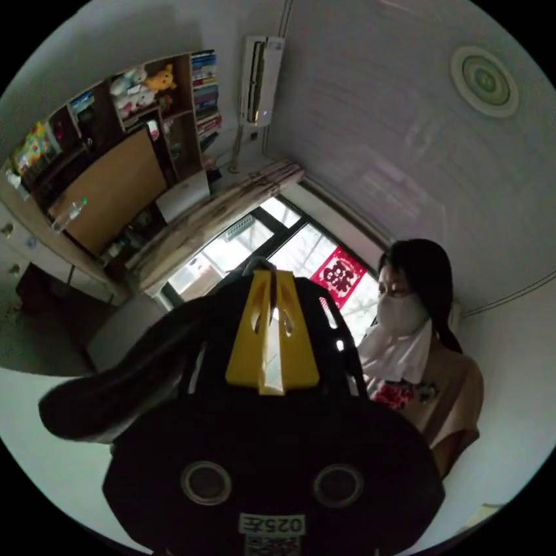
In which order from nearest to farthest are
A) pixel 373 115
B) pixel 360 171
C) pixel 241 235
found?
pixel 373 115 < pixel 360 171 < pixel 241 235

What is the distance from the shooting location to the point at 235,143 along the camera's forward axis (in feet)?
6.641

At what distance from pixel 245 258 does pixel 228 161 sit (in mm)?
1400

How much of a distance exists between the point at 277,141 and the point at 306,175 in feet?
2.280

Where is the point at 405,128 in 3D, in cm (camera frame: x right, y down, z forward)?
(124.5, -144.1, 115.2)

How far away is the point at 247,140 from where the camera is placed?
6.982 feet

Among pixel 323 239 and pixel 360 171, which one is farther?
pixel 323 239

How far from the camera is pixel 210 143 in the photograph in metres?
1.582

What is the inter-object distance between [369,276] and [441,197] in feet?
4.904

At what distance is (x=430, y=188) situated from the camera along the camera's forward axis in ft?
4.531

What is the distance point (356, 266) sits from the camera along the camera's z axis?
2558 mm

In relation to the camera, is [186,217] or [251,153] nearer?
[186,217]

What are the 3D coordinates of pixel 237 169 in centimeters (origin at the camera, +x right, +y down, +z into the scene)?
(-59.0, -156.6, 234.9)

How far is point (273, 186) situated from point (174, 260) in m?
1.405

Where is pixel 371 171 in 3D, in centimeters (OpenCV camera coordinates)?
(109.2, -123.4, 175.0)

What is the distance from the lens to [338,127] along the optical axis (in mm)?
1613

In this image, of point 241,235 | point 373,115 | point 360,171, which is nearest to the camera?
point 373,115

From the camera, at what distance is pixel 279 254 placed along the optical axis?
8.400 ft

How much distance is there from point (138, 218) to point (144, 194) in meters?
0.421

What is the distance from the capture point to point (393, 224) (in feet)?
6.702

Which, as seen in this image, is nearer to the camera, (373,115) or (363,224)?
(373,115)

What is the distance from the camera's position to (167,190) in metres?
1.487

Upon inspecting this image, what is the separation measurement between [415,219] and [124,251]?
3.168 meters
